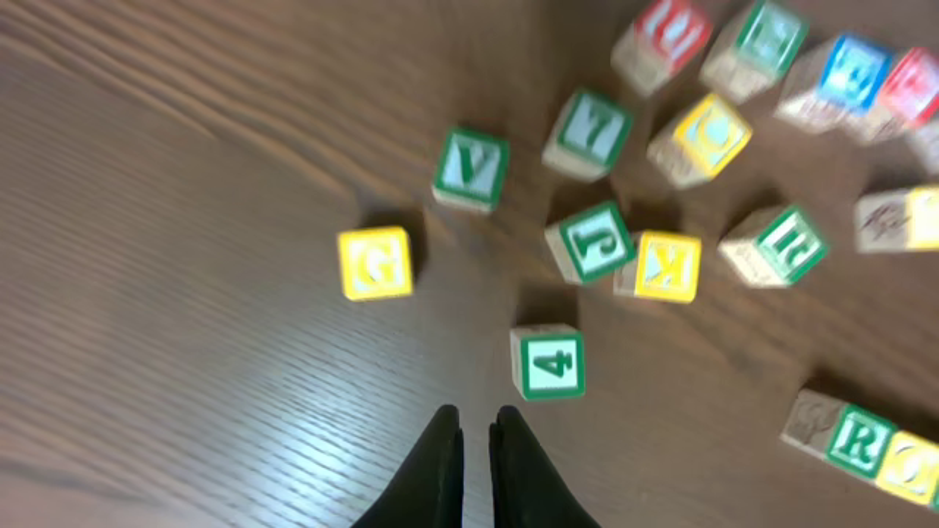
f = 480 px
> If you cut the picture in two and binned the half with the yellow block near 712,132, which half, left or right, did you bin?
right
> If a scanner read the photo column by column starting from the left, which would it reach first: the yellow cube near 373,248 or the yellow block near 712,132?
the yellow cube
